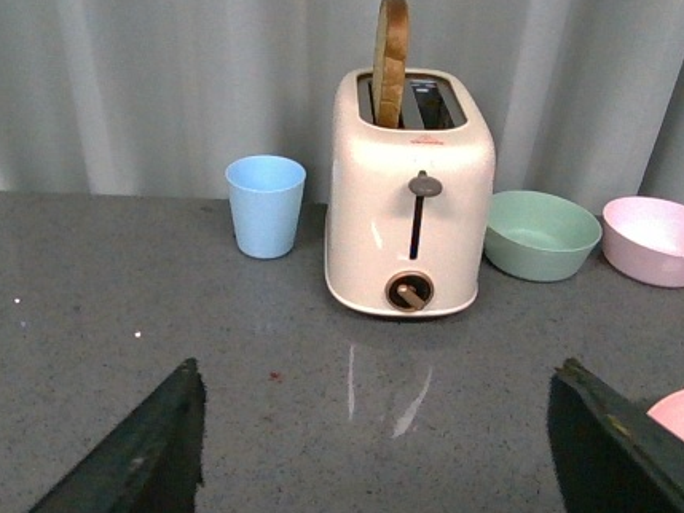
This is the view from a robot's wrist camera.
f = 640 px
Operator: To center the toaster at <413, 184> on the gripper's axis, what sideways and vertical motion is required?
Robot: Right: 6.3 cm, then down: 12.0 cm.
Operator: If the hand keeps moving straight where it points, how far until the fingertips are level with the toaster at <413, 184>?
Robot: 34.4 cm.
